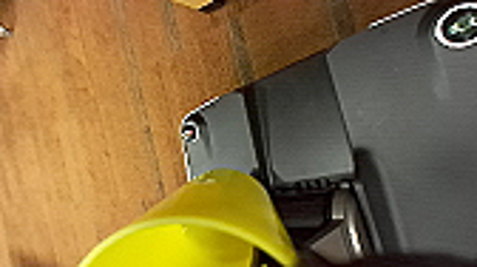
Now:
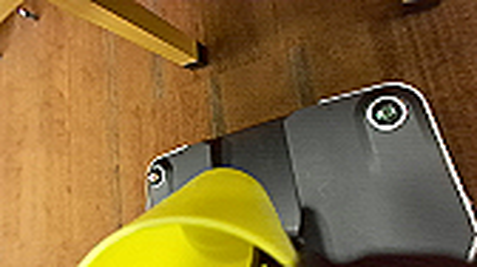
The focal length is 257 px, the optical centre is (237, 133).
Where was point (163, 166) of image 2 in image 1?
[195, 121]
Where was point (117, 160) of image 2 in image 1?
[146, 121]
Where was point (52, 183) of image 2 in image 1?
[90, 149]
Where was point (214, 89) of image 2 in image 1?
[235, 31]
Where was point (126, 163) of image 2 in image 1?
[155, 123]
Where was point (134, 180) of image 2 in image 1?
[166, 139]
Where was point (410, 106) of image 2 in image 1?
out of view
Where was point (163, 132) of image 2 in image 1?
[187, 86]
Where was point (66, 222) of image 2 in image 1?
[111, 183]
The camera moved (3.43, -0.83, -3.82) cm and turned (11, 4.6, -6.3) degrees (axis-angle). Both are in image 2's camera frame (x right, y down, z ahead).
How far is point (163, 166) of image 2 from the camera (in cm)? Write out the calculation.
In image 1: (195, 121)
Lens distortion: small
Without the rotation = (195, 121) rotated by (-11, -4.6, 6.3) degrees = (172, 165)
Parallax in x = 172 − 163 = 9 px, too small to triangulate
Estimated depth ≈ 66.2 cm
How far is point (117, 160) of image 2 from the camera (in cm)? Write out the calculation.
In image 1: (146, 121)
Lens distortion: small
Without the rotation = (146, 121) rotated by (-11, -4.6, 6.3) degrees = (121, 159)
Parallax in x = 121 − 117 = 4 px, too small to triangulate
Estimated depth ≈ 121.5 cm
